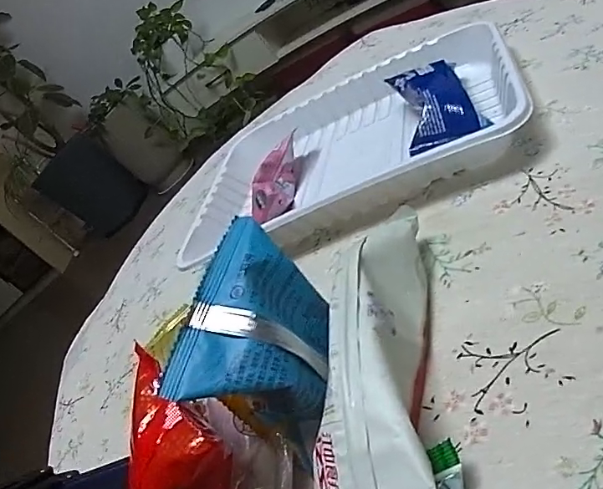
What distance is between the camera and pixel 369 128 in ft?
1.416

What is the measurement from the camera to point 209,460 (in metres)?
0.181

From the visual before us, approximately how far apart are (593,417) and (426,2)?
80.50 inches

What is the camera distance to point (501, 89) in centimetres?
33.0

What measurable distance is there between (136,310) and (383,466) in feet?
1.209

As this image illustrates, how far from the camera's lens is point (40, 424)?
5.881 ft

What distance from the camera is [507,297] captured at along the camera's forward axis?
219 millimetres

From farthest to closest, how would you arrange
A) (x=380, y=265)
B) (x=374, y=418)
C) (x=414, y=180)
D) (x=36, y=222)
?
(x=36, y=222) > (x=414, y=180) > (x=380, y=265) > (x=374, y=418)

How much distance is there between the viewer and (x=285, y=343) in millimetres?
189

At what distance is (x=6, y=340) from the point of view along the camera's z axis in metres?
3.036

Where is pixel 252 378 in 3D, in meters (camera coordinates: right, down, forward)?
(-0.018, 0.047, 0.177)

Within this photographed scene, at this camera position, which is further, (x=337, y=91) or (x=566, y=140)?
(x=337, y=91)

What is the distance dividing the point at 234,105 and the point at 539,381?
2087mm

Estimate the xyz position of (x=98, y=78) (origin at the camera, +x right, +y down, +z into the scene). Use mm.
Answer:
(-1009, -875, 2341)

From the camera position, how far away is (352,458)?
0.547 ft

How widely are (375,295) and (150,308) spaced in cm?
30.1

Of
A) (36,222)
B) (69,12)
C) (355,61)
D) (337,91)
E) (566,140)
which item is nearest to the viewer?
(566,140)

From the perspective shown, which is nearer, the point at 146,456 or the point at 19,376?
the point at 146,456

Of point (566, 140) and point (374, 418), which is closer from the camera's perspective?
point (374, 418)

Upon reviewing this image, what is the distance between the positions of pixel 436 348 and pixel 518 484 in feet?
0.263

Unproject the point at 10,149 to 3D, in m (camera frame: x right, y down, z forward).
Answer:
(-1.657, -0.640, 2.588)

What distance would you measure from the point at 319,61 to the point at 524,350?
6.861 feet

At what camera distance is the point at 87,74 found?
7.648 feet
